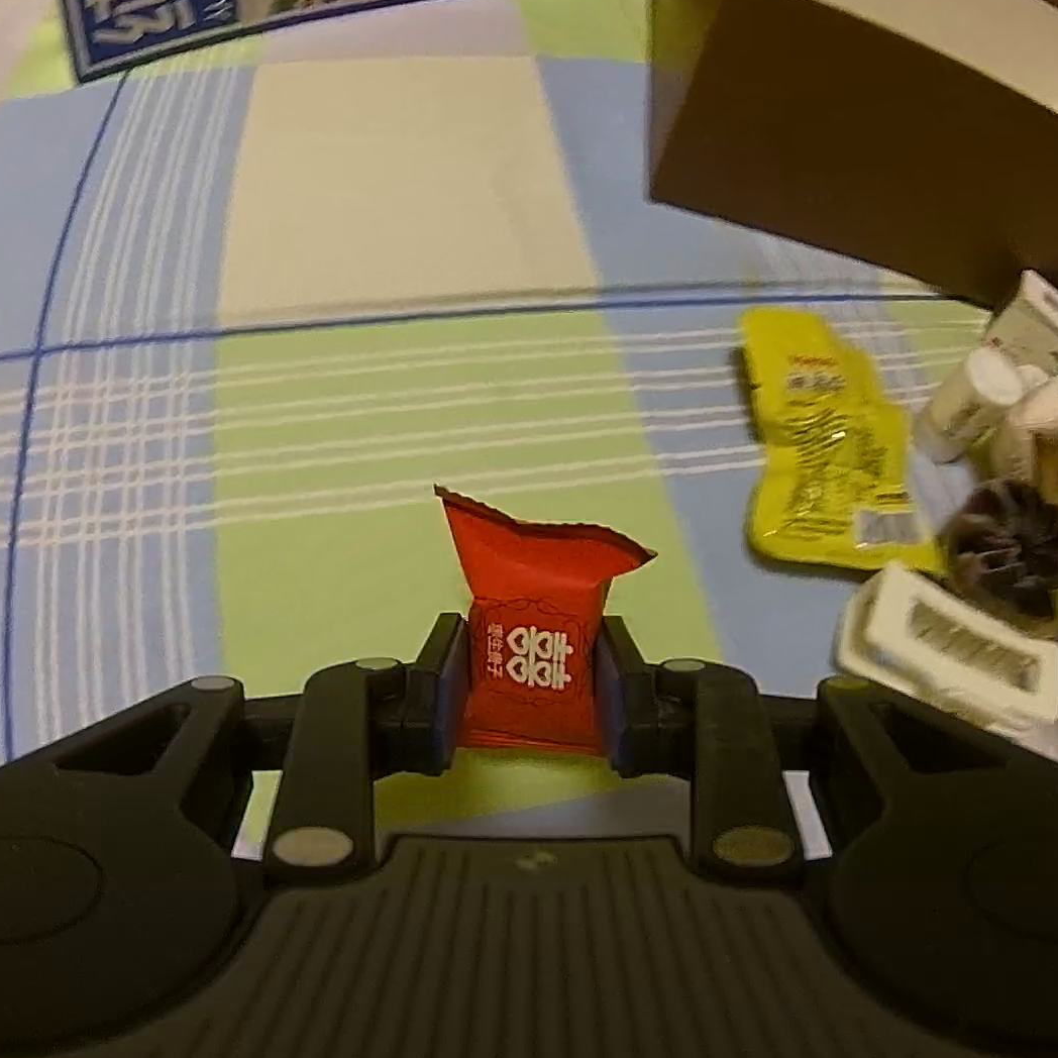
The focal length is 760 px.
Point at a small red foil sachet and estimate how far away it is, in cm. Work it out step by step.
Pixel: (539, 580)
Opposite edges: (490, 746), (545, 523)
Apparent size = √((545 − 490)² + (746 − 523)²) = 230 px
Physical size ≈ 4.8 cm
Distance from the camera = focal length × physical size / apparent size = 760 × 4.8 / 230 = 15.9 cm
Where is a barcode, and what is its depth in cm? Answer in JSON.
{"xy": [875, 525], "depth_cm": 24.7}
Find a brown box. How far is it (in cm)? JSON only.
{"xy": [858, 84], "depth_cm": 24.8}
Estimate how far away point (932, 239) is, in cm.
31.0
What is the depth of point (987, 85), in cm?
23.2
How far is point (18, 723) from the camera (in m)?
0.173
